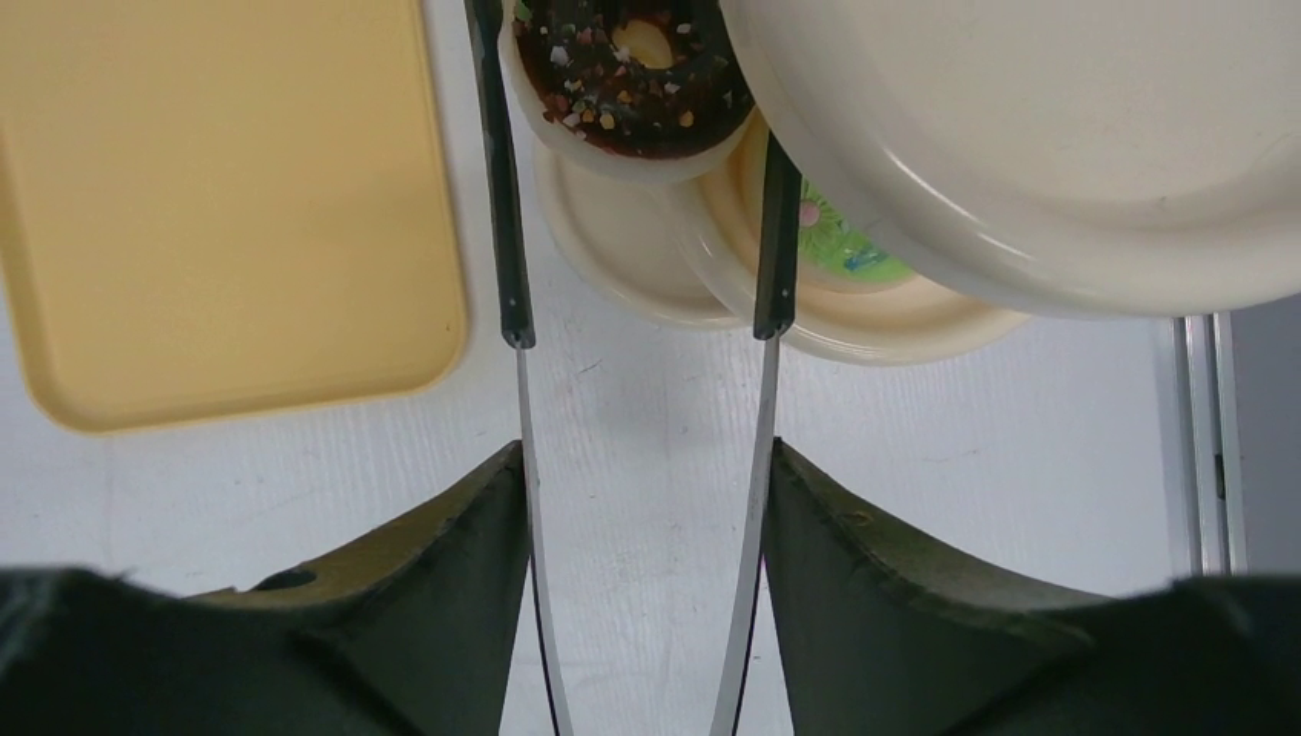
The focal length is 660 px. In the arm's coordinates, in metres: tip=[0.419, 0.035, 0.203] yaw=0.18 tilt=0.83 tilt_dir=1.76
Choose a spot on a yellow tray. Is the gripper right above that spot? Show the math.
Yellow tray: pixel (232, 269)
Where the gripper would land: (655, 389)
Offset right in the picture ≈ -0.211 m
Offset up in the picture ≈ 0.062 m
Picture right, in the arm's axes = (cos(yaw), sin(yaw)) = (cos(0.18), sin(0.18)) = (0.984, 0.179)
Picture up, in the arm's axes = (-sin(yaw), cos(yaw)) = (-0.179, 0.984)
Move = offset right × picture right + offset up × picture up = -0.211 × (0.984, 0.179) + 0.062 × (-0.179, 0.984) = (-0.219, 0.023) m
New position = tip + move = (0.419, 0.035) + (-0.219, 0.023) = (0.200, 0.058) m
Distance to move = √((-0.219)² + 0.023²) = 0.220 m
Lined up (within 0.02 m)? 0.220 ≥ 0.02, so no
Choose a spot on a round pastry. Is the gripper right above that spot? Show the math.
Round pastry: pixel (625, 69)
Where the gripper would land: (655, 389)
Offset right in the picture ≈ -0.004 m
Offset up in the picture ≈ 0.086 m
Picture right, in the arm's axes = (cos(yaw), sin(yaw)) = (cos(0.18), sin(0.18)) = (0.984, 0.179)
Picture up, in the arm's axes = (-sin(yaw), cos(yaw)) = (-0.179, 0.984)
Move = offset right × picture right + offset up × picture up = -0.004 × (0.984, 0.179) + 0.086 × (-0.179, 0.984) = (-0.019, 0.084) m
New position = tip + move = (0.419, 0.035) + (-0.019, 0.084) = (0.400, 0.119) m
Distance to move = √((-0.019)² + 0.084²) = 0.086 m
Lined up (within 0.02 m)? 0.086 ≥ 0.02, so no
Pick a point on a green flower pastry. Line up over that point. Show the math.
Green flower pastry: pixel (838, 249)
Where the gripper would land: (655, 389)
Offset right in the picture ≈ 0.053 m
Offset up in the picture ≈ 0.049 m
Picture right, in the arm's axes = (cos(yaw), sin(yaw)) = (cos(0.18), sin(0.18)) = (0.984, 0.179)
Picture up, in the arm's axes = (-sin(yaw), cos(yaw)) = (-0.179, 0.984)
Move = offset right × picture right + offset up × picture up = 0.053 × (0.984, 0.179) + 0.049 × (-0.179, 0.984) = (0.043, 0.058) m
New position = tip + move = (0.419, 0.035) + (0.043, 0.058) = (0.462, 0.093) m
Distance to move = √(0.043² + 0.058²) = 0.072 m
Lined up before moving (within 0.02 m)? 0.072 ≥ 0.02, so no
